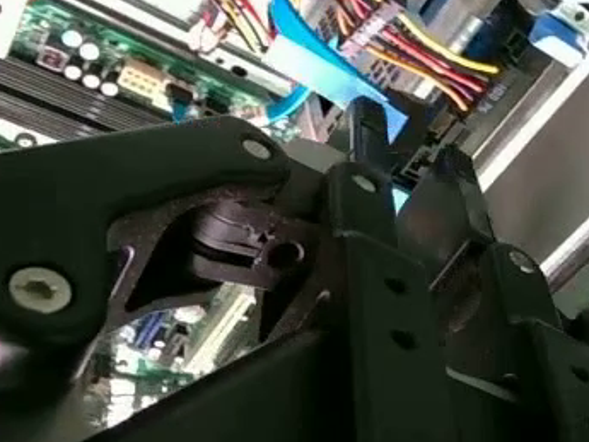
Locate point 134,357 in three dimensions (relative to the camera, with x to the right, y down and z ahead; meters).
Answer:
(-0.111, 0.095, 0.483)

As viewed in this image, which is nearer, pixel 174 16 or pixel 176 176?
pixel 176 176

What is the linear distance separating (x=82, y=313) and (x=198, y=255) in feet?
0.124

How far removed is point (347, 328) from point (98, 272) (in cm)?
3.0

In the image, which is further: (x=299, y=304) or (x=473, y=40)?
(x=473, y=40)

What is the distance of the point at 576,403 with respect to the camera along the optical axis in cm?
8.5

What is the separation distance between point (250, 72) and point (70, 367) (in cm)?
30.4

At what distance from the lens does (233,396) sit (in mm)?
75

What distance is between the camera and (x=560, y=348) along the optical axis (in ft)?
0.309

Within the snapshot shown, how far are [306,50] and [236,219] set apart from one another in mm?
59

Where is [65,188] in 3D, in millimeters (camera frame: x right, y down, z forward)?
(-28, -4, 85)

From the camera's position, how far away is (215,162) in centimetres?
10.3

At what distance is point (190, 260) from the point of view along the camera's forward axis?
10.7 cm

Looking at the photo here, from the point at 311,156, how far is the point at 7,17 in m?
0.097

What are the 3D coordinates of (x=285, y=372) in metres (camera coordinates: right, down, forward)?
(-0.001, 0.018, 0.081)

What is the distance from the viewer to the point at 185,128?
0.352 feet

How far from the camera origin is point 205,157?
0.103 m

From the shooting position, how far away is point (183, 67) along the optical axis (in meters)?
0.346

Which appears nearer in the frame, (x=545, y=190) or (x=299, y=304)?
(x=299, y=304)

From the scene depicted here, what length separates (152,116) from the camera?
13.94 inches

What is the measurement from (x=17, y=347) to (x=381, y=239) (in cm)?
5.6

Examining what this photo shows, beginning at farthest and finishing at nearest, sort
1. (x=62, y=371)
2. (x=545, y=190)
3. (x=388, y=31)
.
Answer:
(x=545, y=190)
(x=388, y=31)
(x=62, y=371)

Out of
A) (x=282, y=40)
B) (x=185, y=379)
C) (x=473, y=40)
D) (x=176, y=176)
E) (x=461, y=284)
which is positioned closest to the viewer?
(x=176, y=176)
